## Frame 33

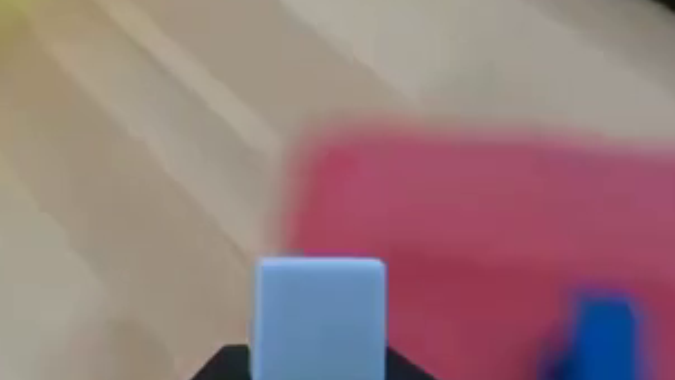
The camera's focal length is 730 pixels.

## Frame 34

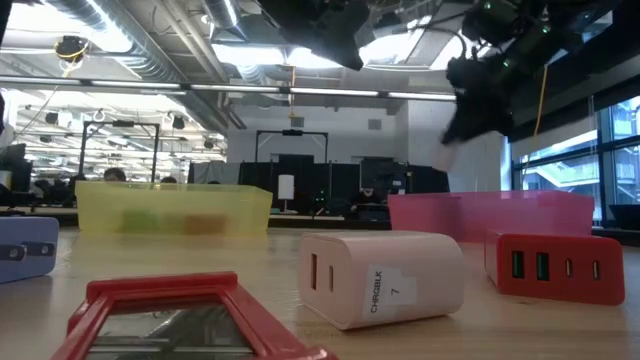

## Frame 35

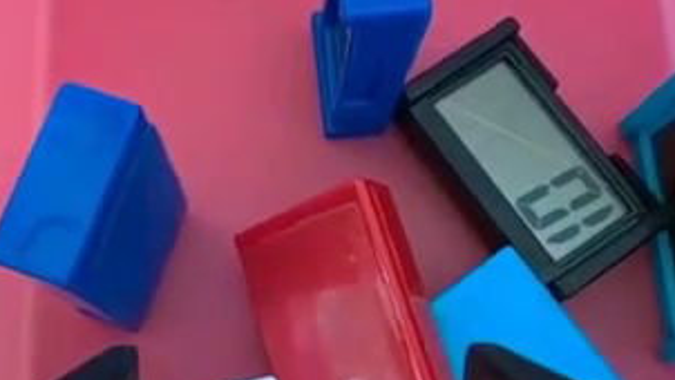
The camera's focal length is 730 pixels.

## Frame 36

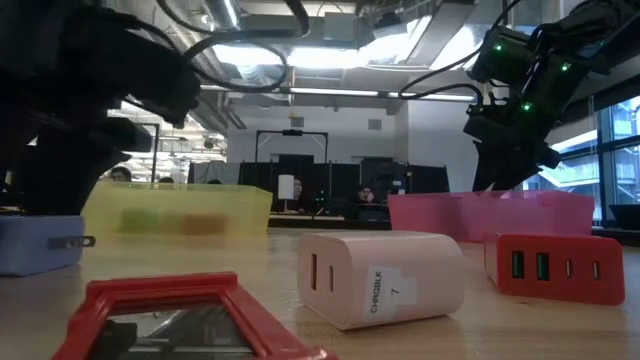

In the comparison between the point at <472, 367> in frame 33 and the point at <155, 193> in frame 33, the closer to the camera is the point at <472, 367> in frame 33.
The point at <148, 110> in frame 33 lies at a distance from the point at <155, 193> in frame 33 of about 1.7 inches.
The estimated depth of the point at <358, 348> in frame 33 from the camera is 3.4 inches.
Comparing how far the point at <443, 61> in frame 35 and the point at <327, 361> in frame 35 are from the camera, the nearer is the point at <327, 361> in frame 35.
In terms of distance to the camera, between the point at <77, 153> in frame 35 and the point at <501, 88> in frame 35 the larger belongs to the point at <501, 88> in frame 35.
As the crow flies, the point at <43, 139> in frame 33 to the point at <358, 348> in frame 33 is 10.5 inches.
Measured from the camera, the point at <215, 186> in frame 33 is 11.7 inches away.
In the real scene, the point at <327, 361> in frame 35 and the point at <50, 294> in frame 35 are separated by 3.0 inches, point to point.
